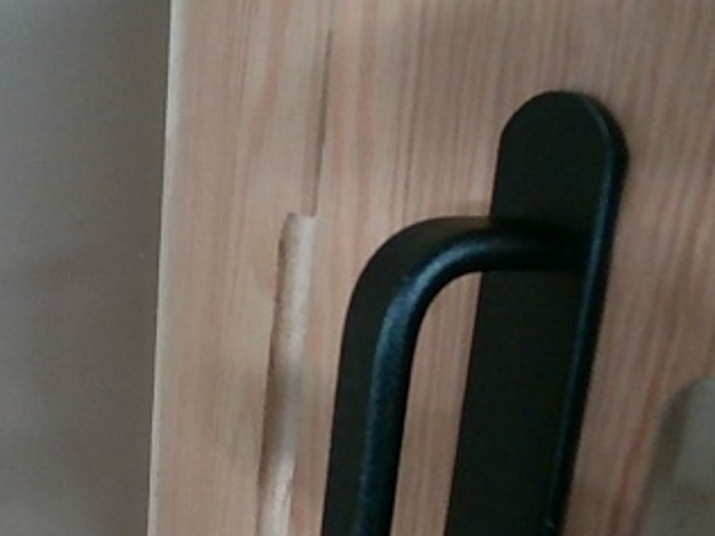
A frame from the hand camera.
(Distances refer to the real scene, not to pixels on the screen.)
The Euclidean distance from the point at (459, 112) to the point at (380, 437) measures 7 centimeters.
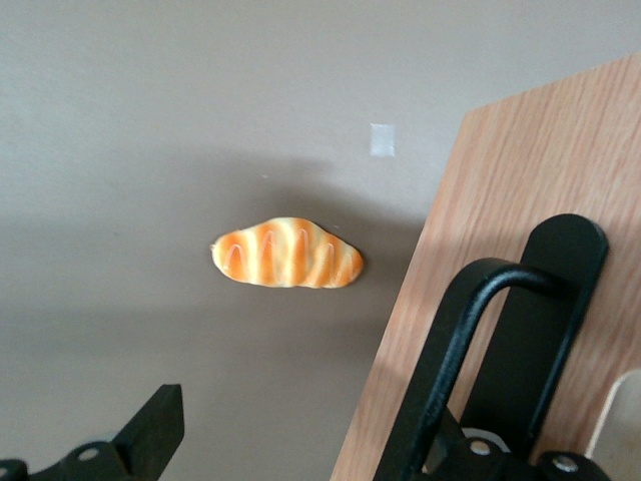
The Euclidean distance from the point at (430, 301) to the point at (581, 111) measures 10 centimeters.
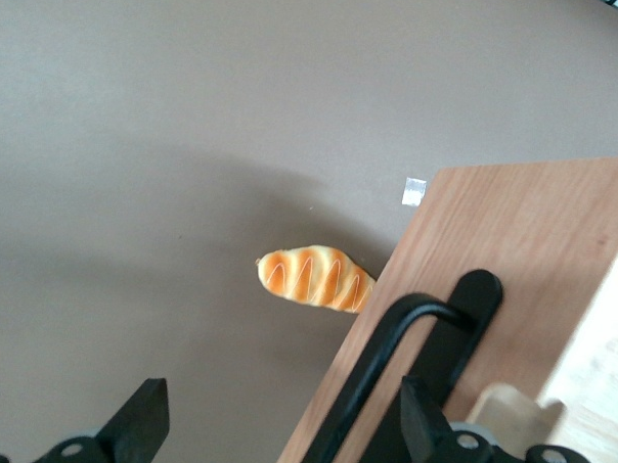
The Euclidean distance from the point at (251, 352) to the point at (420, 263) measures 25 centimeters.
